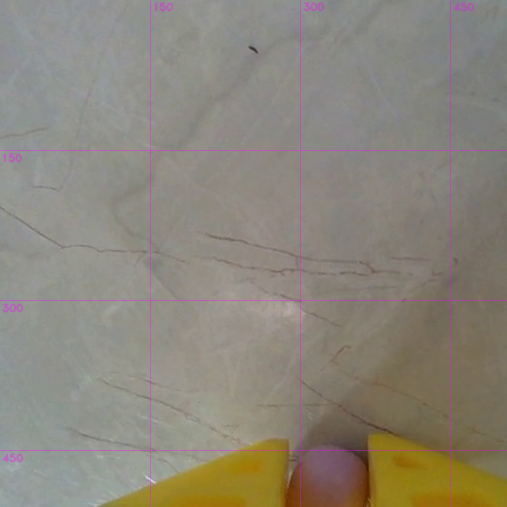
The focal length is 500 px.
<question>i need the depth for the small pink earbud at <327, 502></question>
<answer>3.3 inches</answer>
